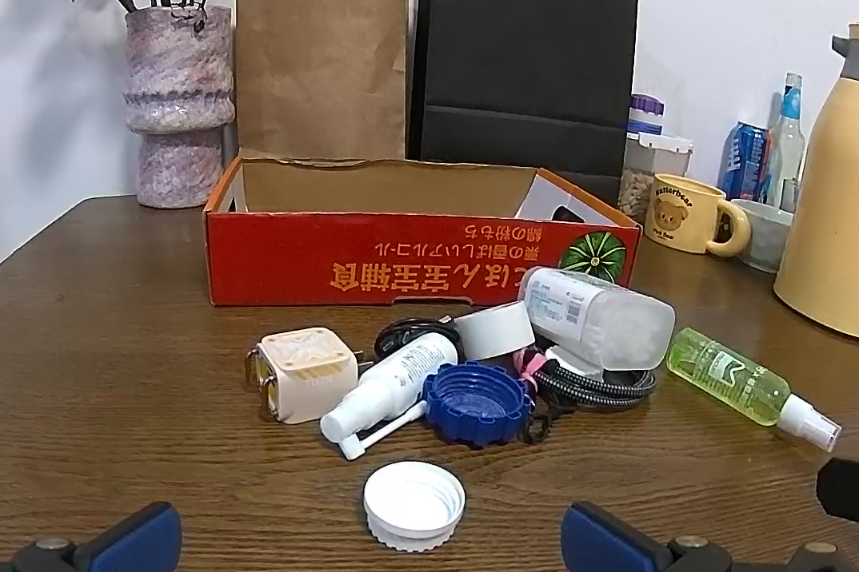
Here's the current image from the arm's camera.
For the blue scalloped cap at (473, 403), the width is 5.4 centimeters.
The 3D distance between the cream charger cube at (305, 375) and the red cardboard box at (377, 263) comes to 15.1 centimeters.
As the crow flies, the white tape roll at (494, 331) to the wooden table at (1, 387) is 30.1 centimeters.
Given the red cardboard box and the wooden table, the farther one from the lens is the red cardboard box.
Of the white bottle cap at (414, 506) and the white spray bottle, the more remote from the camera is the white spray bottle.
